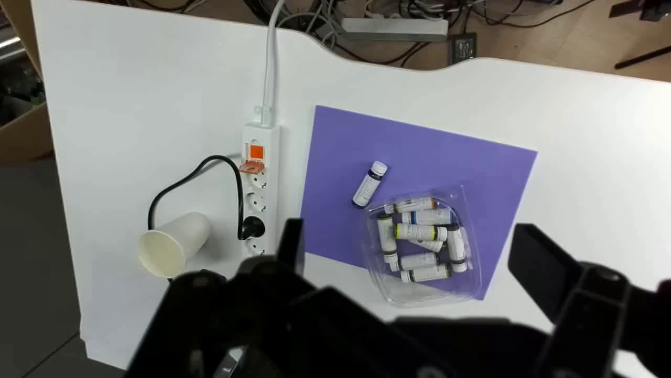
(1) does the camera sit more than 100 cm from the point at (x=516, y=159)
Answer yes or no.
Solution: no
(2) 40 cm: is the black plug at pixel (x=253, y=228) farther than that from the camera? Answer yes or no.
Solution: yes
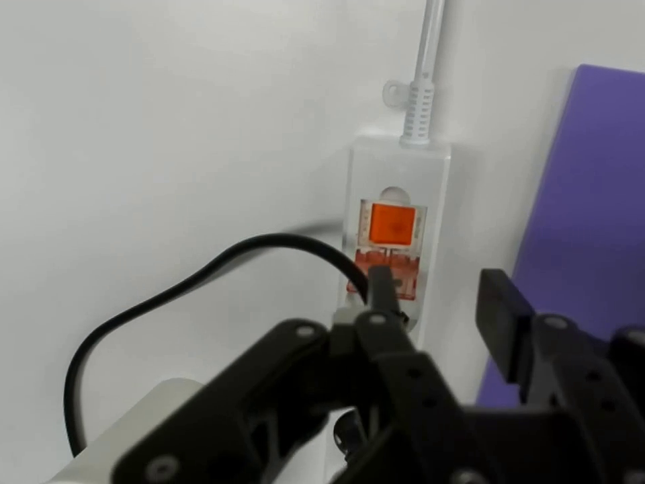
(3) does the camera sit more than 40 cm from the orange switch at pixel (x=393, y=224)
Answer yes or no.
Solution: no
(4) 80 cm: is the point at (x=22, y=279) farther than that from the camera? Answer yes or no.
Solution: no
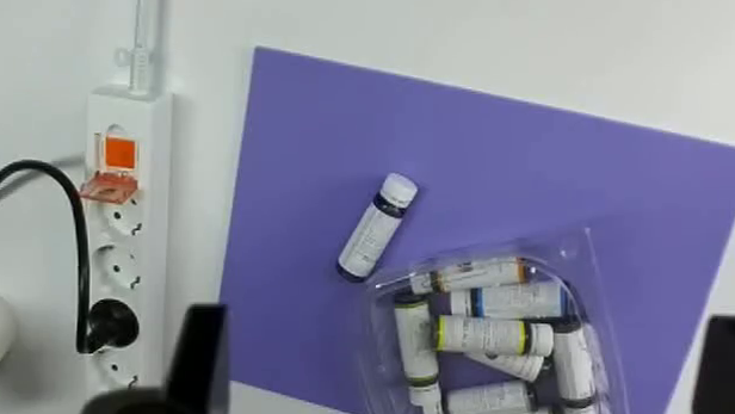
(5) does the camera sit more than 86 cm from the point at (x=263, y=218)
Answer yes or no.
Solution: no
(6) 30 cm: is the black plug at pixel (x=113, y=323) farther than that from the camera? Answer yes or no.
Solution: yes
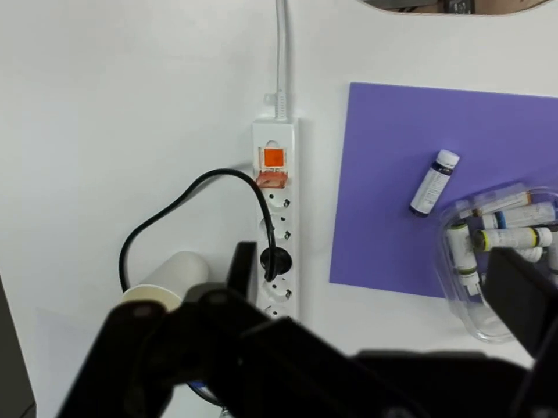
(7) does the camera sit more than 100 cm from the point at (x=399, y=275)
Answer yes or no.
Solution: no
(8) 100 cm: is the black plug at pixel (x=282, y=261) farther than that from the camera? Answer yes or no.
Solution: no
